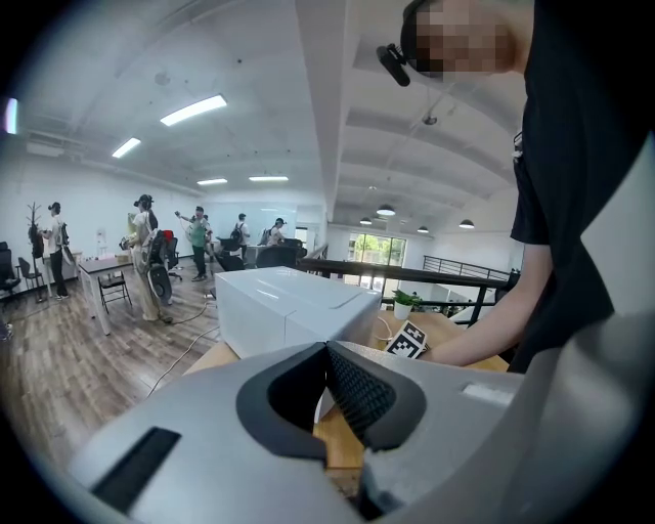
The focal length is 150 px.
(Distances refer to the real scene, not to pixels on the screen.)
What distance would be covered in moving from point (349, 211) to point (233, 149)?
428.5 cm

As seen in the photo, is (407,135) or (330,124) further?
(407,135)

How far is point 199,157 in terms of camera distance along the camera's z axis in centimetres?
327.4

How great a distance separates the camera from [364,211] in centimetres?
554.2

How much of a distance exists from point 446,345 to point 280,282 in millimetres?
463

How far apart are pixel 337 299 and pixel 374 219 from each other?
5700 millimetres

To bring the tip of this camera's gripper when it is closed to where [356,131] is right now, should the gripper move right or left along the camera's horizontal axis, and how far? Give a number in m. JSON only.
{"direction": "right", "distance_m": 0.597}

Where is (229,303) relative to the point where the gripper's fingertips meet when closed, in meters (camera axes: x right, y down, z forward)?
(-0.286, 0.062, 0.285)

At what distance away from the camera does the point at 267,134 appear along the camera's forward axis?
2912 mm

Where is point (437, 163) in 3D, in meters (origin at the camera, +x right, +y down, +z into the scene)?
(2.723, -2.473, 2.957)

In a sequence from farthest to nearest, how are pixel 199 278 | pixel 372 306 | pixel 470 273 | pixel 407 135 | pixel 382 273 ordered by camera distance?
pixel 470 273 > pixel 199 278 > pixel 407 135 > pixel 382 273 > pixel 372 306

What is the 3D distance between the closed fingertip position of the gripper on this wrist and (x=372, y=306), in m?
0.289

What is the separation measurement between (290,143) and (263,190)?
1.967 metres

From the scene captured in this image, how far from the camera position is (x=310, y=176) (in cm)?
460.7

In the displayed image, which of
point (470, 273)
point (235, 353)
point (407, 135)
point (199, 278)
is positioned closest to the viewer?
point (235, 353)

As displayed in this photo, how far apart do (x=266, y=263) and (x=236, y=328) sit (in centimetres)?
60.1

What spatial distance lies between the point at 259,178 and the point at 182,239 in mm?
3371

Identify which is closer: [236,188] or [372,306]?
[372,306]

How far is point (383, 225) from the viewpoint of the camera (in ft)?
17.993

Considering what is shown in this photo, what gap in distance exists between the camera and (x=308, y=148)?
350.3cm

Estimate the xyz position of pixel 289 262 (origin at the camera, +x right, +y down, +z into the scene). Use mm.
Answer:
(-260, -5, 1045)

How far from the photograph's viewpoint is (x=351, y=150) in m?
3.262

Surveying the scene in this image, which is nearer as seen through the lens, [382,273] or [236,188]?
[382,273]

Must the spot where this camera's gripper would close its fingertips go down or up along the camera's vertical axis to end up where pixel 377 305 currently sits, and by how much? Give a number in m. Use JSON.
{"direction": "down", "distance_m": 0.069}

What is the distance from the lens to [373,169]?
3.774m

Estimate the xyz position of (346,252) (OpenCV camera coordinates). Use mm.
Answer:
(728, -414, 5777)

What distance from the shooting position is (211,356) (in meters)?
0.402
